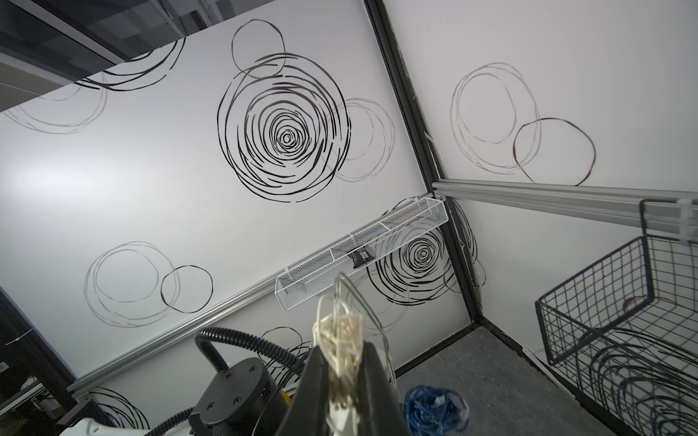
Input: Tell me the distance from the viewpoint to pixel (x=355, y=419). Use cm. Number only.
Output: 8.0
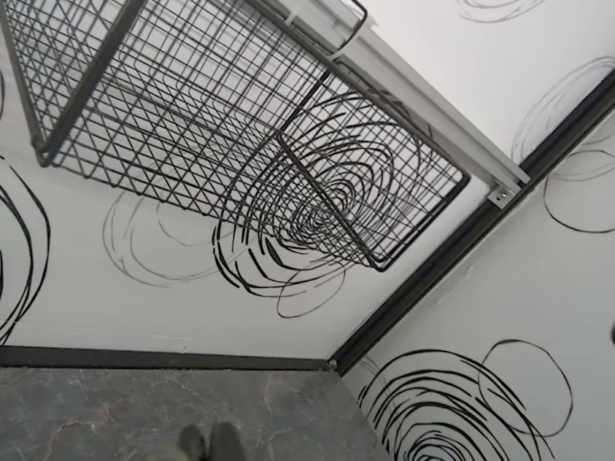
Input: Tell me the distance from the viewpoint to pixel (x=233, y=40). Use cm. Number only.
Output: 35.8
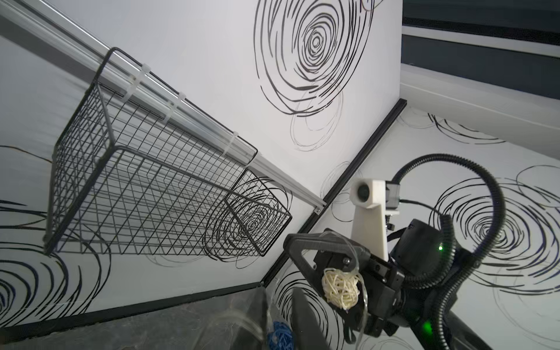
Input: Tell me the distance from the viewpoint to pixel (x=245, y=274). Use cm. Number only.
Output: 75.3
